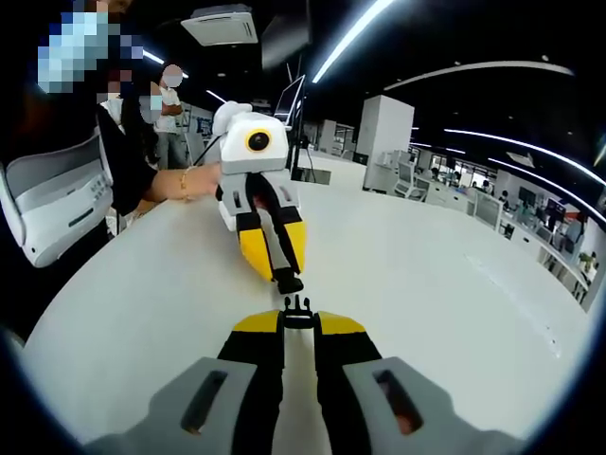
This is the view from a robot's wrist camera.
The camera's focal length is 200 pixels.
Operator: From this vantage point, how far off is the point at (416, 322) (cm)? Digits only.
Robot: 14.9
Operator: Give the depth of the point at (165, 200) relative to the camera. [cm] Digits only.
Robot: 34.0
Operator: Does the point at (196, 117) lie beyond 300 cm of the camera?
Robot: Yes
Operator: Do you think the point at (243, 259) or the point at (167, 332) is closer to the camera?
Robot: point at (167, 332)
